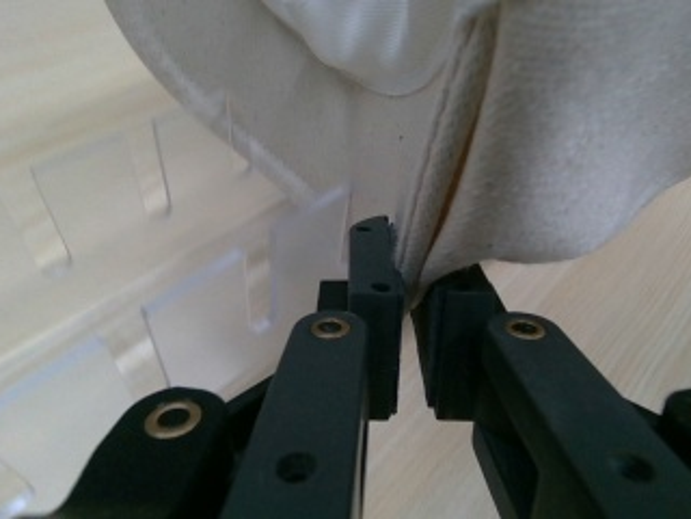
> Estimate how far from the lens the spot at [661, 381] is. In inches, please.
approx. 7.3 inches
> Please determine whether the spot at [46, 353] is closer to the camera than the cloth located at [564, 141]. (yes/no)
no
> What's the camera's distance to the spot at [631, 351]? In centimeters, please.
approx. 19.5 centimeters
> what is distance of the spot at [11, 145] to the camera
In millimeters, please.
approx. 246 millimeters
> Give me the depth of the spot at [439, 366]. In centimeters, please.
approx. 8.6 centimeters
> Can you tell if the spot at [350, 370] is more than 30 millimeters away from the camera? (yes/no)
yes
